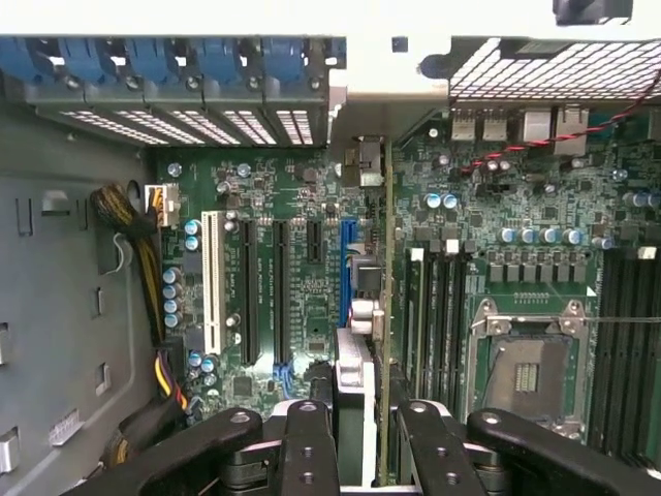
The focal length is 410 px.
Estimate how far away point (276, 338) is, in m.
0.25
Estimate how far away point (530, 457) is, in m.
0.09
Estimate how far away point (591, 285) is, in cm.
25.4
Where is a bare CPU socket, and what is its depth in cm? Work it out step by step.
Pixel: (527, 373)
Opposite edges: (466, 366), (585, 367)
Size in pixels = √((585 - 466)² + (367 - 366)²) = 119 px
True size ≈ 7.7 cm
Depth = focal length · true size / size in pixels = 410 · 7.7 / 119 = 26.5 cm
